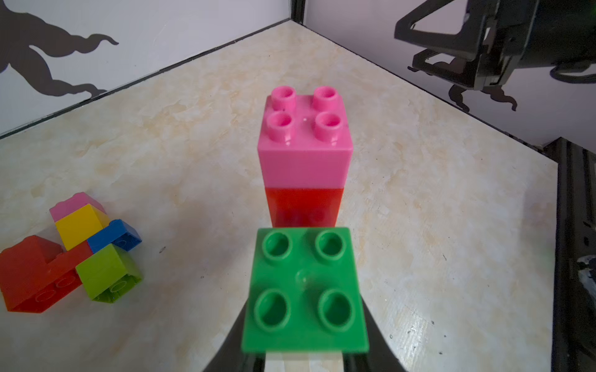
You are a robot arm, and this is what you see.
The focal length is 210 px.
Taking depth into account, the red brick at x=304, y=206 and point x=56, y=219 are 11.4 inches apart.
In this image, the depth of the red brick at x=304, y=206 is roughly 3.5 inches.
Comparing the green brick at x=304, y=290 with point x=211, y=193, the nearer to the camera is the green brick at x=304, y=290.
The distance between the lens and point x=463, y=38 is 6.8 inches.
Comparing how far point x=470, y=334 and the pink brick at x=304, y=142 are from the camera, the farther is point x=470, y=334.
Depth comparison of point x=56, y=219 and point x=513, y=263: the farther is point x=513, y=263.
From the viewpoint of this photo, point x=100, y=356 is 7.5 inches away.
